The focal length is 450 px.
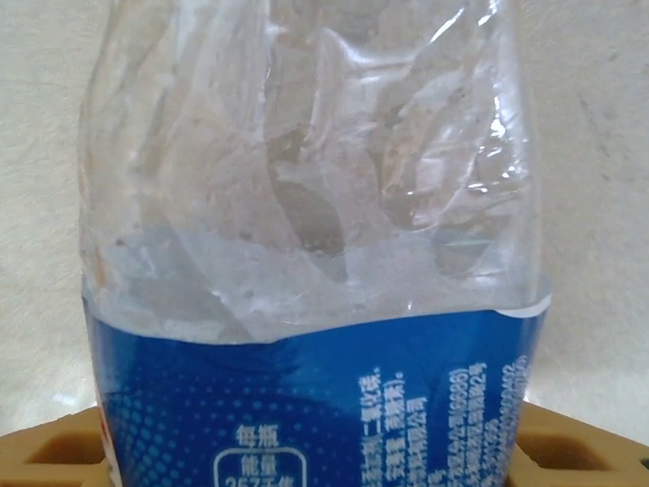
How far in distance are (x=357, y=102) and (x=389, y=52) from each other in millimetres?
11

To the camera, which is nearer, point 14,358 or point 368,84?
point 368,84

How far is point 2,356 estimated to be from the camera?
0.113m

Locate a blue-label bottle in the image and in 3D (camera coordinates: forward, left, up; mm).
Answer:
[317, 406], at (48, 1, -17)

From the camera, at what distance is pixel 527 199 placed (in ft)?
0.312

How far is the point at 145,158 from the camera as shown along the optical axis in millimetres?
96

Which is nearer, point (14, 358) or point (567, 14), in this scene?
point (567, 14)

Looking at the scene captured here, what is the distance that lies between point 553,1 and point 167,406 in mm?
98

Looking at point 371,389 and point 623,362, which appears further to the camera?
point 623,362

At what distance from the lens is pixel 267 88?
0.090m

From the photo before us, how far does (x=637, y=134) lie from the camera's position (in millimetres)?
92

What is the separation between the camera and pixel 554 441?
0.220 feet

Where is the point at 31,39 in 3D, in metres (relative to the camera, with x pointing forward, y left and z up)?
(0.095, 0.064, 0.044)

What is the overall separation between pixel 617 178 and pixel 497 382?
6.4 cm

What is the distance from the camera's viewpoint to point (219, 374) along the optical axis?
4.8 cm

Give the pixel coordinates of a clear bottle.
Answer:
(314, 247)

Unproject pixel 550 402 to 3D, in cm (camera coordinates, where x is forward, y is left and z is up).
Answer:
(10.6, -5.3, -3.7)

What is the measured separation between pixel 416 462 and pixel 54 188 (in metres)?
0.097

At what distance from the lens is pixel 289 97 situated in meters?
0.091
